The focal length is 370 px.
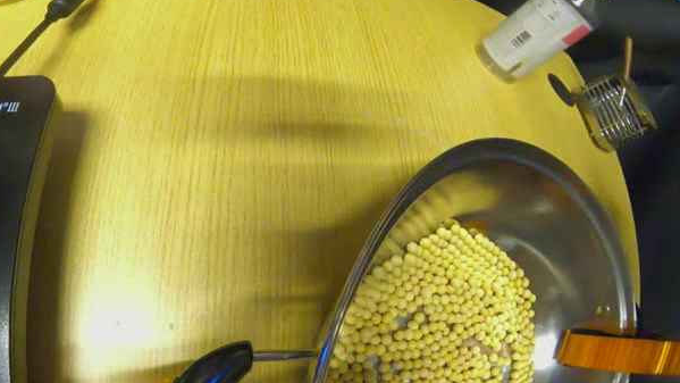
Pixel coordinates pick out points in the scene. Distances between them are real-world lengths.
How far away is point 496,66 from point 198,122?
11.64 inches

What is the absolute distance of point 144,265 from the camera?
5.64 inches

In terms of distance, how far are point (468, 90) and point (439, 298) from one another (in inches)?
8.20

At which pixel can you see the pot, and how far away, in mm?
[481,321], 210 mm

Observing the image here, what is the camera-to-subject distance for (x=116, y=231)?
142 millimetres

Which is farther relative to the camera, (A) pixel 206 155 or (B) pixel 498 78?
(B) pixel 498 78

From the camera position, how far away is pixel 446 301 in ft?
0.655

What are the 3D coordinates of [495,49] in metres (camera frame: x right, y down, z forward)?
(0.163, -0.161, 0.313)

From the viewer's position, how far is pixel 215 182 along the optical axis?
0.566ft

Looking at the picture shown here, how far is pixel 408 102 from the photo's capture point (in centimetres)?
25.8

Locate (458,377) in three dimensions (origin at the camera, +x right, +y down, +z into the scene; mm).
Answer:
(81, 123, 189)

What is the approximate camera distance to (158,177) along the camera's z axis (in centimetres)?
16.0

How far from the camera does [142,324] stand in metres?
0.133

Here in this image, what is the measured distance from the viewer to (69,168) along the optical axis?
0.141 meters

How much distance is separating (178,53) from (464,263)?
8.97 inches

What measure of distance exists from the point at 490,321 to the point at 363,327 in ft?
0.328

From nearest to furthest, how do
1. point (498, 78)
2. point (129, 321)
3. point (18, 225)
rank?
1. point (18, 225)
2. point (129, 321)
3. point (498, 78)

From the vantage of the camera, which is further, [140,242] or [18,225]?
[140,242]
